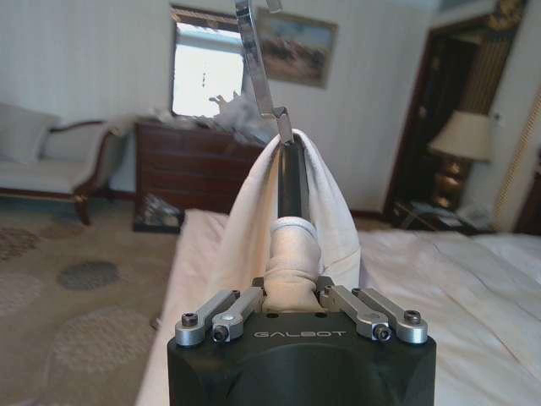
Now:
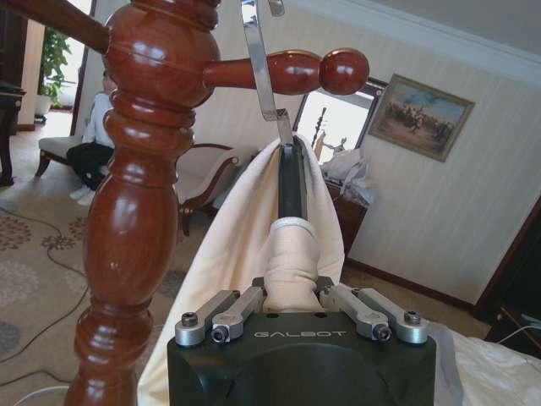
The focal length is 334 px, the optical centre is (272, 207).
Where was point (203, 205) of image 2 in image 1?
[97, 189]
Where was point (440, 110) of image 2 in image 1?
[310, 37]
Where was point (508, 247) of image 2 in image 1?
[395, 153]
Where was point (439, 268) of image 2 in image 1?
[345, 188]
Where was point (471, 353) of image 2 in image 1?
[374, 244]
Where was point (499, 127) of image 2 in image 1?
[363, 44]
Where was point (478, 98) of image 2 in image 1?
[340, 18]
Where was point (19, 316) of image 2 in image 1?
out of view
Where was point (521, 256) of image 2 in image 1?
[407, 158]
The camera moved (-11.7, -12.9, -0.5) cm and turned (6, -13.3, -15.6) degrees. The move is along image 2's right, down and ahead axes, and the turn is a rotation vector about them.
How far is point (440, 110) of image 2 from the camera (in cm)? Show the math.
In image 1: (310, 37)
Lens distortion: small
Corrected for the turn = (310, 37) rotated by (-6, 13.3, 15.6) degrees = (430, 96)
Parallax in y = 96 − 110 = -14 px
Pixels from centre = 96 − 207 = -111 px
Depth = (focal length × move down − pixels from centre × move ahead) ÷ parallax = (334 × (-12.9) − (-111) × (-0.5)) ÷ (-14) = (-4308.6 − 55.5) ÷ (-14) = -4364.1 ÷ (-14) = 311.7 cm
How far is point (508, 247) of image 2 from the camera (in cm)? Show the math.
In image 1: (395, 153)
Lens distortion: small
Corrected for the turn = (395, 153) rotated by (-6, 13.3, 15.6) degrees = (498, 234)
Parallax in y = 234 − 247 = -13 px
Pixels from centre = 234 − 207 = 27 px
Depth = (focal length × move down − pixels from centre × move ahead) ÷ parallax = (334 × (-12.9) − 27 × (-0.5)) ÷ (-13) = (-4308.6 − (-13.5)) ÷ (-13) = -4295.1 ÷ (-13) = 330.4 cm
